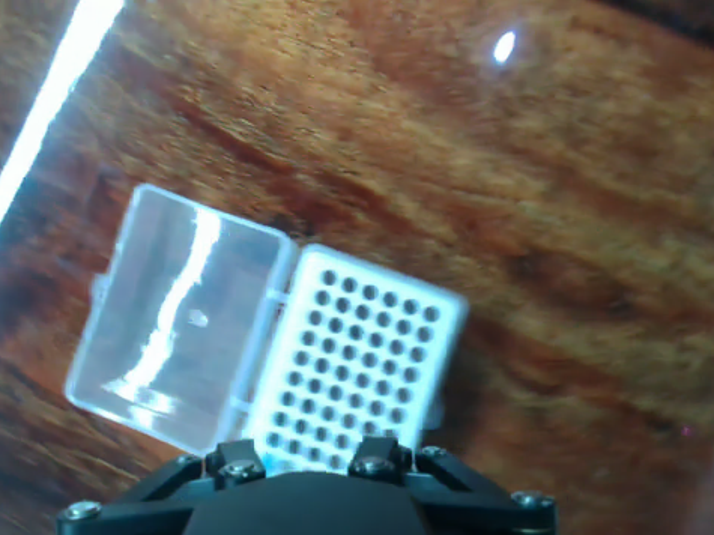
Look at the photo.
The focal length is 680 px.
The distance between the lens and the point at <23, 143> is 37 cm.
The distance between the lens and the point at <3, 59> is 37 cm.
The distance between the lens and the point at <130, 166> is 38 cm.
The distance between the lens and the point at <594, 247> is 39 cm.
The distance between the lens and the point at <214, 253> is 38 cm.
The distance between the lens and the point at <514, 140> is 39 cm.
